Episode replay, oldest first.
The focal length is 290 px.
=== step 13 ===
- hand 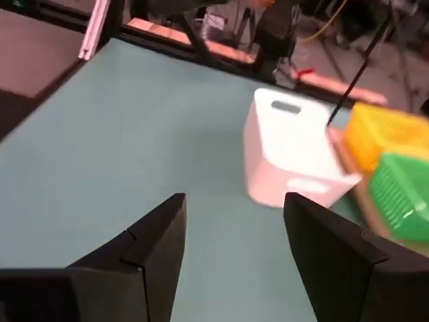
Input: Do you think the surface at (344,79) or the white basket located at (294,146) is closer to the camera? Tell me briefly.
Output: the white basket located at (294,146)
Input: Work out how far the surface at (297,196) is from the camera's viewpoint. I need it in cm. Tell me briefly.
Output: Somewhere near 10.2 centimeters.
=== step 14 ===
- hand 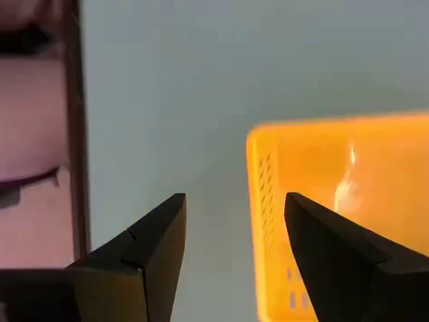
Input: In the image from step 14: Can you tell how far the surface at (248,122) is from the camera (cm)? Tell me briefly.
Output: 20.5 centimeters from the camera.
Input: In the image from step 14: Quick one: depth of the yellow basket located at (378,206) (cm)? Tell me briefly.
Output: Maybe 19.4 centimeters.
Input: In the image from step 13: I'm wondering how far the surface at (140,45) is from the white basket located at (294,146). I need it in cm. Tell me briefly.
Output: Around 42.6 centimeters, point to point.
